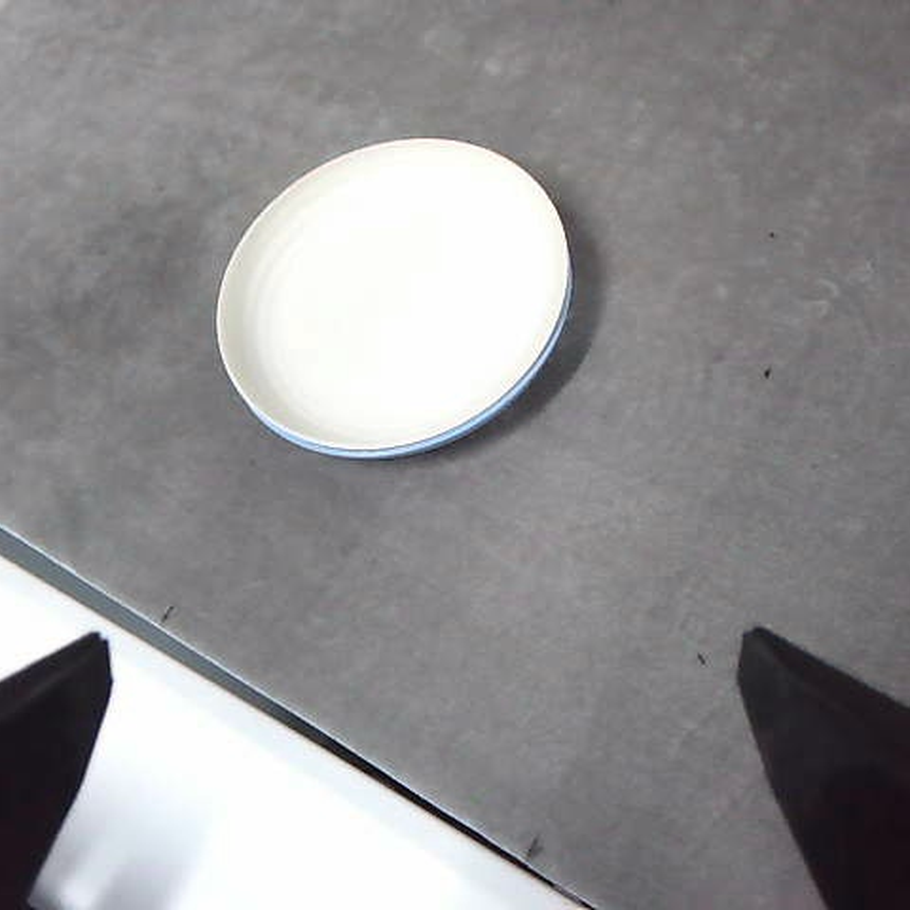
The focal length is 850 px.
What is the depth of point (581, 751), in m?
0.366
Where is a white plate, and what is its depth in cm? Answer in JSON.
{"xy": [395, 294], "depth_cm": 50.2}
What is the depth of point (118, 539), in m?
0.483
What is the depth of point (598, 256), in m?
0.485
